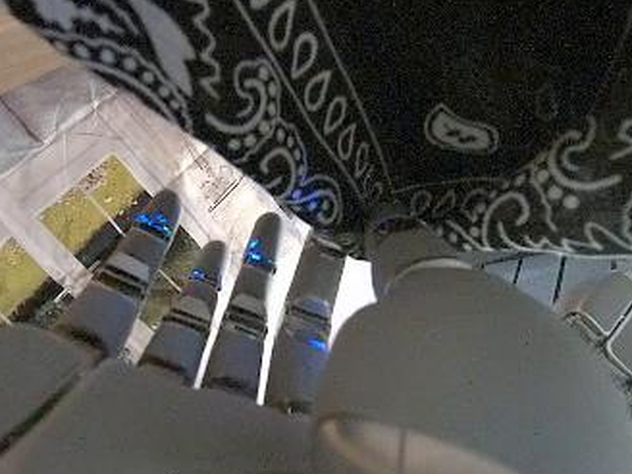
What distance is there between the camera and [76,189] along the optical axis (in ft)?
2.010

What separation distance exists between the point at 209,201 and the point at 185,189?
0.043 metres

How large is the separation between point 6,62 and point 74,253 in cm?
23.1

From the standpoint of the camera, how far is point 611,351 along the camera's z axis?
0.229 metres

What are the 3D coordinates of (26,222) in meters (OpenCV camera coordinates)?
(-0.402, -0.018, 0.564)

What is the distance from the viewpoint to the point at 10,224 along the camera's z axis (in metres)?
0.550

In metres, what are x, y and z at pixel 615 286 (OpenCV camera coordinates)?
(0.165, 0.027, 0.253)

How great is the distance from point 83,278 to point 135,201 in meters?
0.137

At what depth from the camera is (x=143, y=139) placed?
27.32 inches

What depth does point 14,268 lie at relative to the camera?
0.542 metres

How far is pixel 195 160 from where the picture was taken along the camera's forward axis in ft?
2.419

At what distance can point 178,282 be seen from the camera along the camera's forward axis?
65.9cm

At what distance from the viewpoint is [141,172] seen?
26.69 inches
